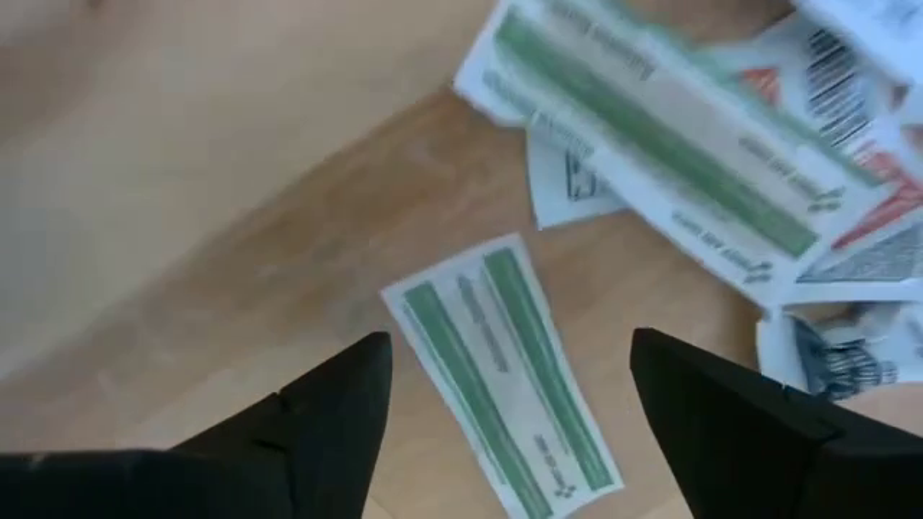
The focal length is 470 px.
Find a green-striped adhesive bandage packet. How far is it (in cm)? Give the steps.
Position in the image: (469, 307)
Endpoints: (453, 412), (566, 360)
Apparent span = √((566 - 453)² + (412 - 360)²) = 124 px
Actual span ≈ 3.0 cm
Distance = focal length × actual span / apparent span = 470 × 3.0 / 124 = 11.4 cm
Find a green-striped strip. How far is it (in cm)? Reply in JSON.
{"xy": [501, 261], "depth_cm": 10.1}
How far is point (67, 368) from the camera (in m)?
0.100
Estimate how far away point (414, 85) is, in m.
0.087
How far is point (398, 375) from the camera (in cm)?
10.9
